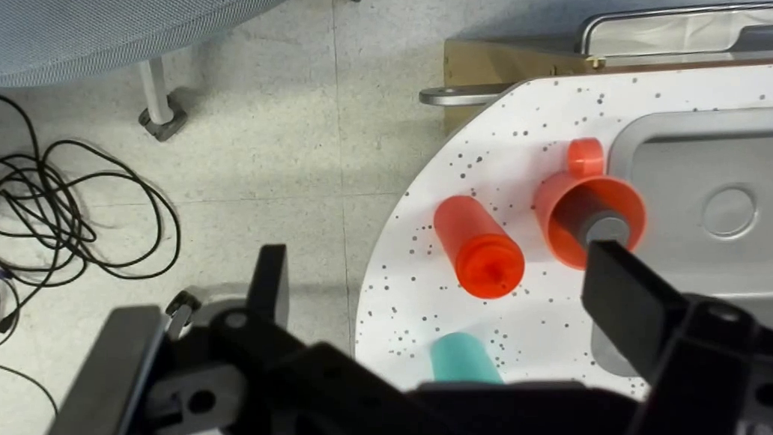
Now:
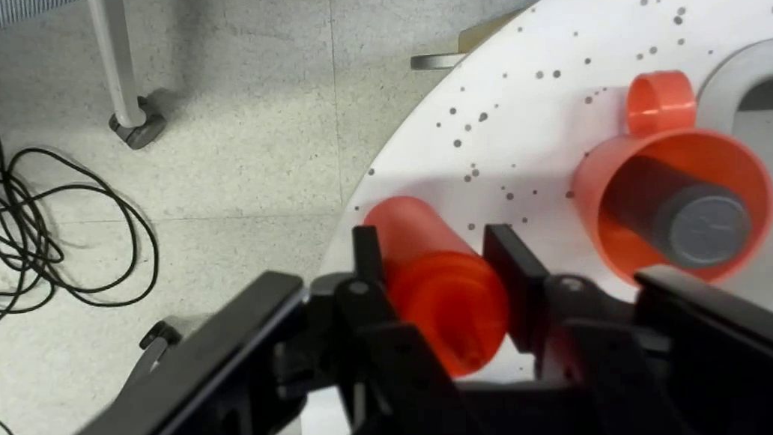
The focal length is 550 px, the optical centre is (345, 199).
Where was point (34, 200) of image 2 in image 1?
[68, 186]
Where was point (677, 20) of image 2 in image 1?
[599, 101]
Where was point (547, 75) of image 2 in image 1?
[519, 134]
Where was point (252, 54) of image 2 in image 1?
[263, 56]
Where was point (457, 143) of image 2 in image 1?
[462, 175]
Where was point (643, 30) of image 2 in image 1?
[578, 107]
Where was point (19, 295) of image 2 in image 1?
[53, 270]
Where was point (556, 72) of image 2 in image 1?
[525, 132]
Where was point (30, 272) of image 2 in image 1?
[64, 250]
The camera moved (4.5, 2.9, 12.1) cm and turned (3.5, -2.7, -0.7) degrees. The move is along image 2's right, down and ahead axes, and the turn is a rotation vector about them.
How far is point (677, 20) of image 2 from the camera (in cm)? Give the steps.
Same point in image 1: (599, 101)
Lens distortion: small
Without the rotation = (599, 101) rotated by (-3.5, 2.7, 0.7) degrees = (630, 137)
Shift in y = 137 - 20 = 117 px
Pixels from centre = 137 - 199 = -62 px
Depth = (focal length * move down - pixels from centre * move ahead) / shift = (550 * 2.9 - (-62) * 12.1) / 117 = (1595 - (-750.2)) / 117 = 2345.2 / 117 = 20.0 cm
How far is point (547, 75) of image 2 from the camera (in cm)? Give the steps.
Same point in image 1: (519, 134)
Lens distortion: small
Without the rotation = (519, 134) rotated by (-3.5, 2.7, 0.7) degrees = (548, 169)
Shift in y = 169 - 75 = 94 px
Pixels from centre = 169 - 199 = -30 px
Depth = (focal length * move down - pixels from centre * move ahead) / shift = (550 * 2.9 - (-30) * 12.1) / 94 = (1595 - (-363)) / 94 = 1958 / 94 = 20.8 cm
